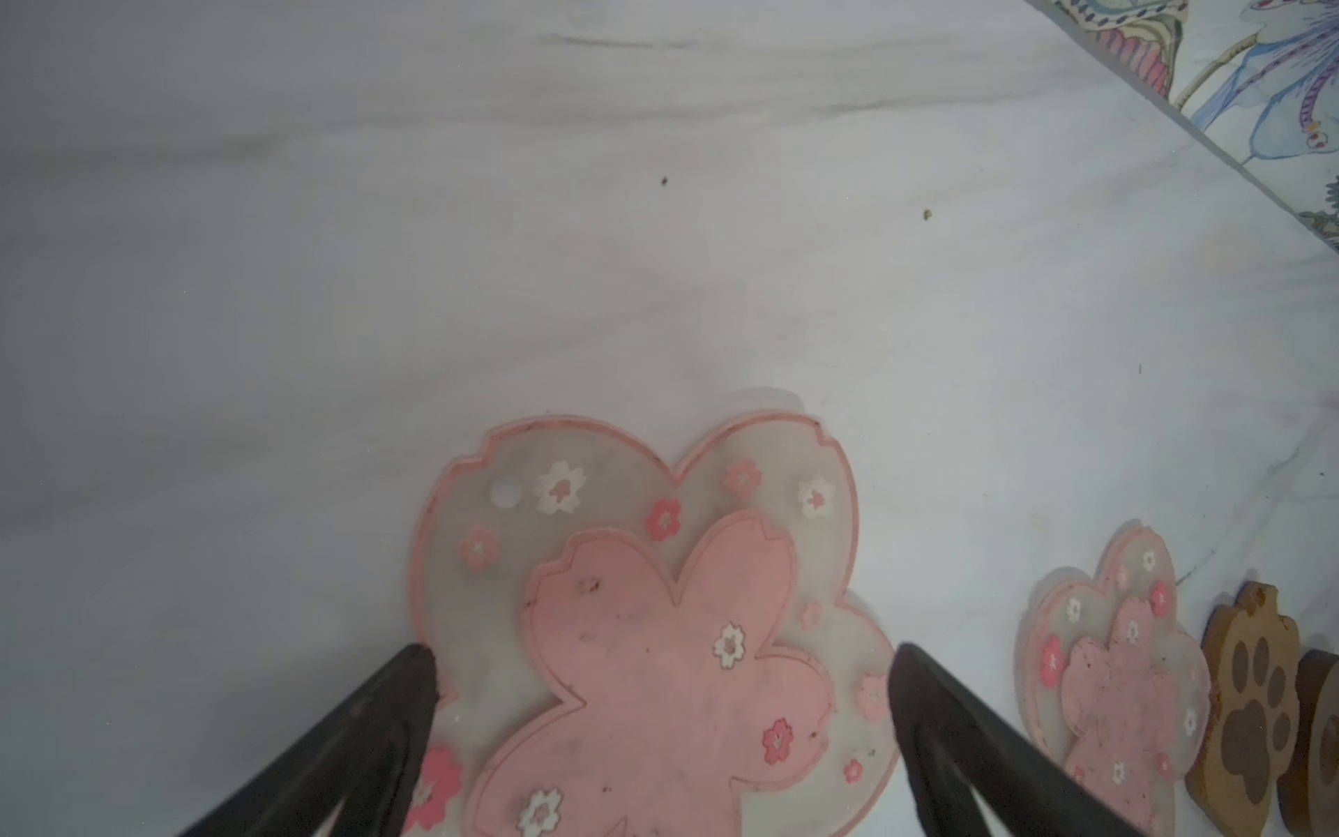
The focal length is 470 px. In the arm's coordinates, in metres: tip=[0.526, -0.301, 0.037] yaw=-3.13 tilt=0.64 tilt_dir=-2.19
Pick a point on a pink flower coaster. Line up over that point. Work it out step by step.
Pink flower coaster: pixel (651, 616)
Spot straight below the gripper: (619, 630)
Offset right in the image ≈ 0.008 m
Offset up in the image ≈ 0.002 m
Image right, in the arm's axes = (cos(yaw), sin(yaw)) = (cos(-3.13), sin(-3.13)) = (-1.000, -0.012)
Image up, in the arm's axes = (-sin(yaw), cos(yaw)) = (0.012, -1.000)
Move = offset right × image right + offset up × image up = 0.008 × (-1.000, -0.012) + 0.002 × (0.012, -1.000) = (-0.008, -0.002) m
Goal = tip + move = (0.526, -0.301) + (-0.008, -0.002) = (0.518, -0.303) m
Distance to move = √((-0.008)² + (-0.002)²) = 0.008 m
Lined up already (within 0.02 m)? 0.008 < 0.02, so yes
